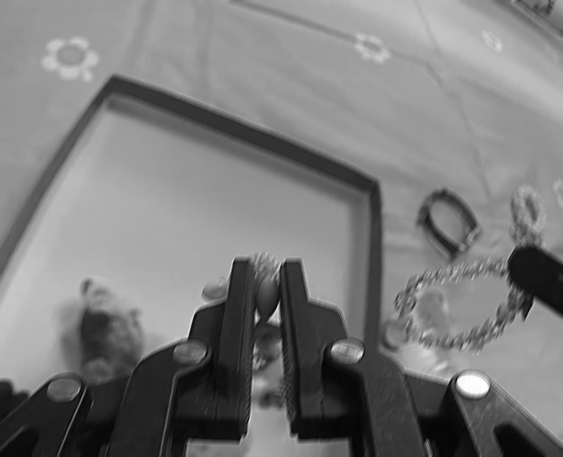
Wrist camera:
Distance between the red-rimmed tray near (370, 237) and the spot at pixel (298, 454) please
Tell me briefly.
About 154 mm apart.

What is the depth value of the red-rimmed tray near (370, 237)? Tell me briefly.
285 mm, roughly.

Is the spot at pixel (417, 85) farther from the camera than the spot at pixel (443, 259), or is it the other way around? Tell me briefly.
The spot at pixel (417, 85) is further.

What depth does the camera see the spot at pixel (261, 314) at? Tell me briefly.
Estimated at 123 mm.

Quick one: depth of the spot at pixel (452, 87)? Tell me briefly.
Estimated at 454 mm.

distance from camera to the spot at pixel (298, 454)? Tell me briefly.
Depth: 209 mm.

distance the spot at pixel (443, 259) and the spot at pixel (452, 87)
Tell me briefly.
Looks like 247 mm.

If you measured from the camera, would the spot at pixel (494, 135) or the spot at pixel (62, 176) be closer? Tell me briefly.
The spot at pixel (62, 176) is the nearer one.

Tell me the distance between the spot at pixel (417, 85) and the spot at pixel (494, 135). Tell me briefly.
123 mm or so.

